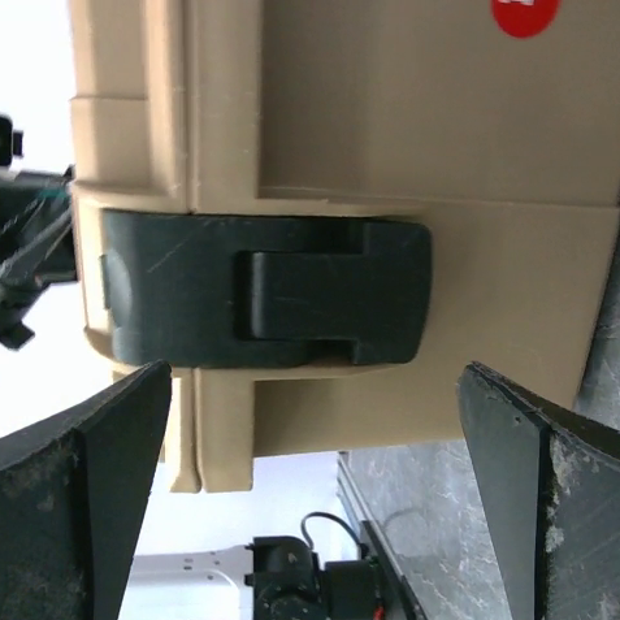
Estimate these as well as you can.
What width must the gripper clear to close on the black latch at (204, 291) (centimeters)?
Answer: 5 centimetres
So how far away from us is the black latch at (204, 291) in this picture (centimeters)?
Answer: 16 centimetres
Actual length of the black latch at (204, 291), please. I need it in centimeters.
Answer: 11 centimetres
